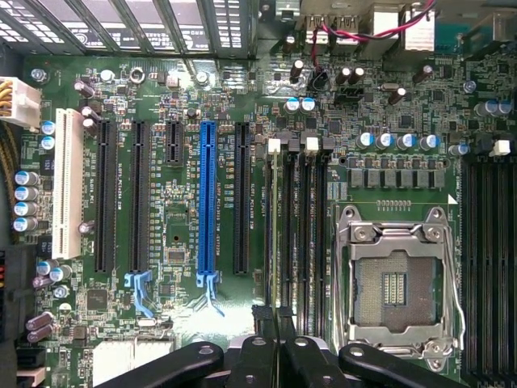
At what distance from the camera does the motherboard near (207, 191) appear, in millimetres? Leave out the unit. 192
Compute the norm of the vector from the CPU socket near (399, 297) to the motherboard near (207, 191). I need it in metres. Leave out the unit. 0.135
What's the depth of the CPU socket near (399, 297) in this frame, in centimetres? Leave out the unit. 19.7
